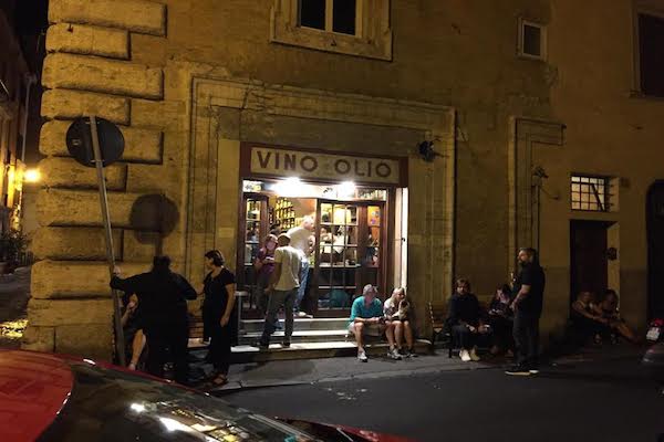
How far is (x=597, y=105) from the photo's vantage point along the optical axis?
1187 centimetres

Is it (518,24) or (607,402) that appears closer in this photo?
(607,402)

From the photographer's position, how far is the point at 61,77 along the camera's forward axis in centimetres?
796

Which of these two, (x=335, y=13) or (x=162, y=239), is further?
(x=335, y=13)

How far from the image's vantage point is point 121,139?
6031 mm

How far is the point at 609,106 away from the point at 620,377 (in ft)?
20.2

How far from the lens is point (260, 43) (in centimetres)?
922

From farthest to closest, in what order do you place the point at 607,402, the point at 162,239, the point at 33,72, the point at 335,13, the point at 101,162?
1. the point at 33,72
2. the point at 335,13
3. the point at 162,239
4. the point at 607,402
5. the point at 101,162

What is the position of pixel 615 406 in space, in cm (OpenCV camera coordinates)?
(334, 218, 671)

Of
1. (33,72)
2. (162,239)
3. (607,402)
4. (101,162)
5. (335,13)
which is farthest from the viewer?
(33,72)

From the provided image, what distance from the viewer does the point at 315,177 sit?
959 cm

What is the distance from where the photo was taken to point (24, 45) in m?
36.4

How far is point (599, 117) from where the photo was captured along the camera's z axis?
1187 centimetres

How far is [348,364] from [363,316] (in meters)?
1.05

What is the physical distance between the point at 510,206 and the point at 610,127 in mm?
3124

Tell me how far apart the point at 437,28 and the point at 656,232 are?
6.67 m

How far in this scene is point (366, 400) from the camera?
6844mm

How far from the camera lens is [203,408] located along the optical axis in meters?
2.19

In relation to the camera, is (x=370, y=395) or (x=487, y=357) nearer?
(x=370, y=395)

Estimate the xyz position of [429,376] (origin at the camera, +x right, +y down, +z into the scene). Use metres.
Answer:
(1.42, 2.25, 8.23)

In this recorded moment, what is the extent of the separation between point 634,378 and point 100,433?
28.0 feet

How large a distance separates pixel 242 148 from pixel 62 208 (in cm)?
280

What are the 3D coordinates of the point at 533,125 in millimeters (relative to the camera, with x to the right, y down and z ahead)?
(3981, -1887, 11227)
